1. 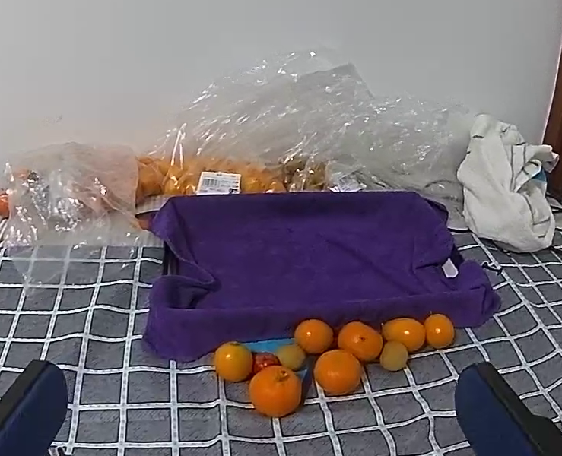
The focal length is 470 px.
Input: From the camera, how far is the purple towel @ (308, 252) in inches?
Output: 22
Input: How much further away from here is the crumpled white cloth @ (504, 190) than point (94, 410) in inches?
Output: 9
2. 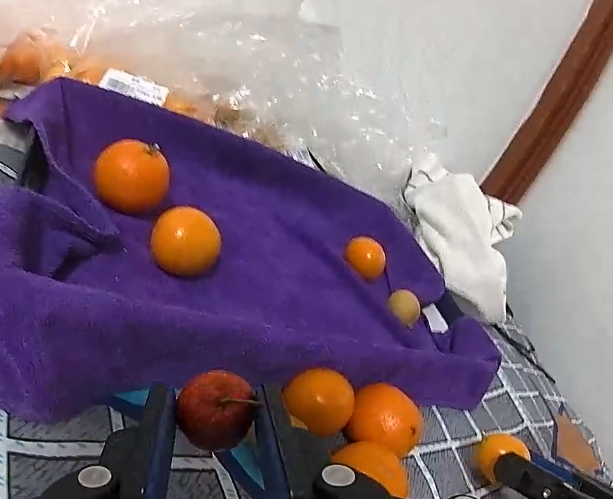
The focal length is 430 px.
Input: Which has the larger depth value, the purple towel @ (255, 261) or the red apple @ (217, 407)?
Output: purple towel
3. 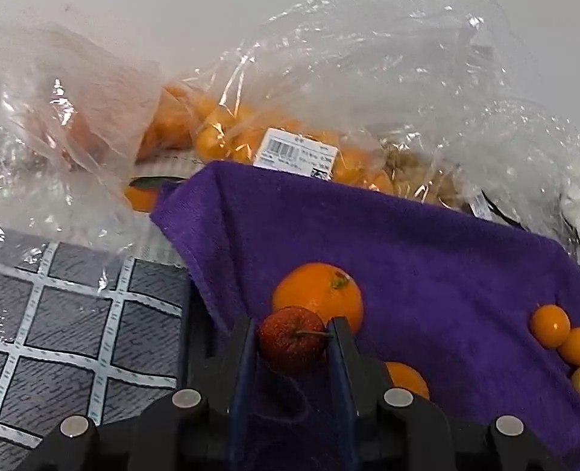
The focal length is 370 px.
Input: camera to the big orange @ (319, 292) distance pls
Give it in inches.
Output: 6
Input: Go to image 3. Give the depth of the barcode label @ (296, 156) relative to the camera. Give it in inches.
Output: 11
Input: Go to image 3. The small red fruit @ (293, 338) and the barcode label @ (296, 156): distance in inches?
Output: 8
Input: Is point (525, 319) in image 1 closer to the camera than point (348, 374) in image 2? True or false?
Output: false
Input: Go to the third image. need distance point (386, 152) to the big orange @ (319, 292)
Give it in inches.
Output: 8
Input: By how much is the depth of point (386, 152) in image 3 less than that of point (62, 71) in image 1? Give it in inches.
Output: 11
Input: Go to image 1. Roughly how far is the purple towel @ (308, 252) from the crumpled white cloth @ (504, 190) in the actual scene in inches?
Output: 11
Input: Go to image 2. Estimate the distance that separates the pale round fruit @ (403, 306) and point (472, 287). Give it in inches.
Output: 7
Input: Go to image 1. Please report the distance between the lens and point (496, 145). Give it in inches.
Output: 24
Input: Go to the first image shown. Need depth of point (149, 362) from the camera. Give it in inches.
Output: 16
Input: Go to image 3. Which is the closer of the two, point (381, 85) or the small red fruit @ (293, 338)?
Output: small red fruit @ (293, 338)
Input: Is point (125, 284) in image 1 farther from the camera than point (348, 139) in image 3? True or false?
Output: true
